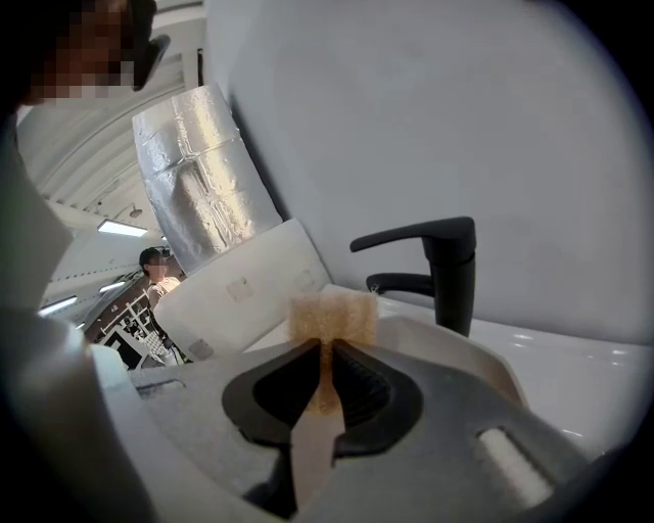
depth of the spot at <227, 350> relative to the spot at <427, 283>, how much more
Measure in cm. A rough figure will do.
around 22 cm
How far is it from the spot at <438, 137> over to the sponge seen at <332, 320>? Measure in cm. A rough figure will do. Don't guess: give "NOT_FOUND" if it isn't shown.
around 22 cm
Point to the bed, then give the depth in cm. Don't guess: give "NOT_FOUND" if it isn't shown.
NOT_FOUND
